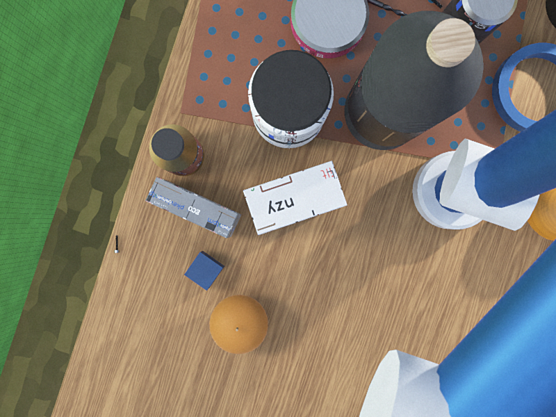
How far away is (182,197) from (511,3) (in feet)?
1.213

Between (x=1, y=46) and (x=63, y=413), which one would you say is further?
(x=1, y=46)

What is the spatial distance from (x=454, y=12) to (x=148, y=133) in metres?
0.353

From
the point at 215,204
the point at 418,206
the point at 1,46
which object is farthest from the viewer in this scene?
the point at 1,46

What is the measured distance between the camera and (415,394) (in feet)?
0.986

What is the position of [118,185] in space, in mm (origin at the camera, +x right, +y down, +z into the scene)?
(-391, -57, 1713)

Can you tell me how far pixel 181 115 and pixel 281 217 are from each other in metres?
0.238

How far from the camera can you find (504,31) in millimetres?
790

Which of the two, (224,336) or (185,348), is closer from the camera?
(224,336)

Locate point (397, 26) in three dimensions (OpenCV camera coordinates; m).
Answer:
(0.093, -0.143, 0.547)

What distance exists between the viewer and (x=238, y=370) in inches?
30.93

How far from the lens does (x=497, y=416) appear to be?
0.948ft

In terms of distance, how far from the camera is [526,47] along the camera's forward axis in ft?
2.513

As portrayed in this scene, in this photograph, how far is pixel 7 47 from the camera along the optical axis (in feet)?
3.863

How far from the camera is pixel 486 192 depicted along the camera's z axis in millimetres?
591

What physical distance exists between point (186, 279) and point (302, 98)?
26.2cm

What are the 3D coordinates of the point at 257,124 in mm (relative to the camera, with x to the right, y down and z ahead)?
(-21, -86, 717)

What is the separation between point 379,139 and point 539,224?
0.198 metres

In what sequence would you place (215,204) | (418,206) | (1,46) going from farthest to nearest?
(1,46)
(418,206)
(215,204)

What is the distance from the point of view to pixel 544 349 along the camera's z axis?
27.7cm

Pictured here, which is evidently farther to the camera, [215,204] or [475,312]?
[475,312]

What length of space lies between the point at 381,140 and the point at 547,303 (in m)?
0.449

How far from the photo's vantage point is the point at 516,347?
283 mm
